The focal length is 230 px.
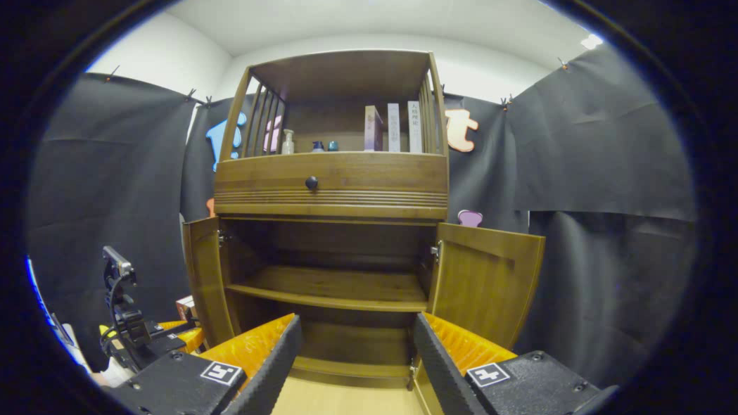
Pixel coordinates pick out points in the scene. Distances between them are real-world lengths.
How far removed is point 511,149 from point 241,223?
1289mm

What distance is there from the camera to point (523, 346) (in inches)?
26.93

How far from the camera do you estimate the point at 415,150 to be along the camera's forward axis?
67.2cm

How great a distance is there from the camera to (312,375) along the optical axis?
1.725ft

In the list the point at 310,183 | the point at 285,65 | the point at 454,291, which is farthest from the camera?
the point at 285,65

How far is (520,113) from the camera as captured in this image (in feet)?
2.96

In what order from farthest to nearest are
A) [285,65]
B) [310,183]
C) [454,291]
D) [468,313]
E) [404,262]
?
[404,262]
[285,65]
[310,183]
[454,291]
[468,313]

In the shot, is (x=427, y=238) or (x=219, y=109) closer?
(x=427, y=238)

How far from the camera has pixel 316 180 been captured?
45.0 centimetres

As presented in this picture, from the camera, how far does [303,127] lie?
86.0 centimetres

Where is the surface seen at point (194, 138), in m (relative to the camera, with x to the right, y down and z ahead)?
(-0.955, -0.472, 0.922)

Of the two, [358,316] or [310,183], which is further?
[358,316]

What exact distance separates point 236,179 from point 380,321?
789mm

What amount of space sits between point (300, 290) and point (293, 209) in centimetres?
26.0

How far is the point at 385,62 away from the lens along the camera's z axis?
1.874 feet

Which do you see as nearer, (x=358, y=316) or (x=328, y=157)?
(x=328, y=157)

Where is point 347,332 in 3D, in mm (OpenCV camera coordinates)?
(-78, 542, 740)

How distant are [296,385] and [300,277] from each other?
0.42m

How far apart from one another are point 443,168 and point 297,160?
310 mm

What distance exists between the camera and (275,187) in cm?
45.7

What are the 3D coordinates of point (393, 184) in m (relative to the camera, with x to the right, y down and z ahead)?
(0.049, -0.052, 0.448)

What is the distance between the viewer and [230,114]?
49.4 cm

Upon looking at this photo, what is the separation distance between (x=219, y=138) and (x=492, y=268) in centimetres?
128.2
